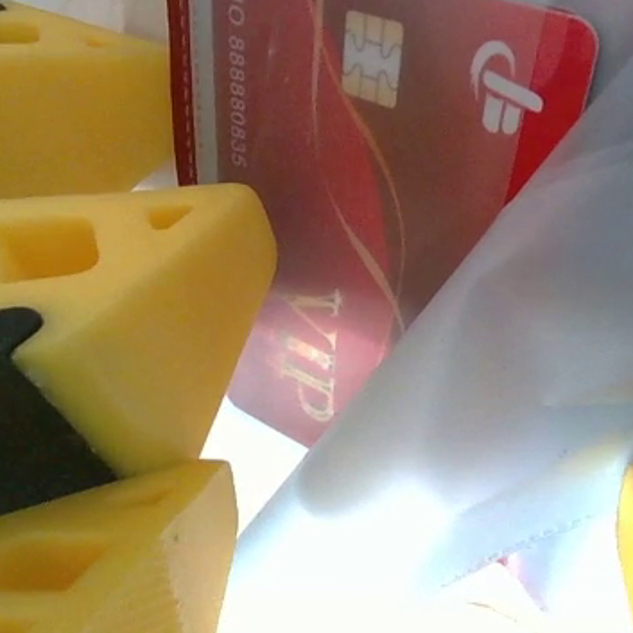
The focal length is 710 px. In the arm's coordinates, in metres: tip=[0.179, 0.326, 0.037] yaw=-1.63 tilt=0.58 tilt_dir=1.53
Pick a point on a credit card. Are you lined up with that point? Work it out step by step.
Credit card: pixel (390, 103)
Going straight down, the gripper lands at: (441, 476)
Offset right in the image ≈ -0.017 m
Offset up in the image ≈ 0.047 m
Image right, in the arm's axes = (cos(yaw), sin(yaw)) = (cos(-1.63), sin(-1.63)) = (-0.059, -0.998)
Image up, in the arm's axes = (-sin(yaw), cos(yaw)) = (0.998, -0.059)
Move = offset right × image right + offset up × image up = -0.017 × (-0.059, -0.998) + 0.047 × (0.998, -0.059) = (0.048, 0.014) m
Goal = tip + move = (0.179, 0.326) + (0.048, 0.014) = (0.227, 0.340) m
Distance to move = √(0.048² + 0.014²) = 0.050 m
Lined up (within 0.02 m)? 0.050 ≥ 0.02, so no
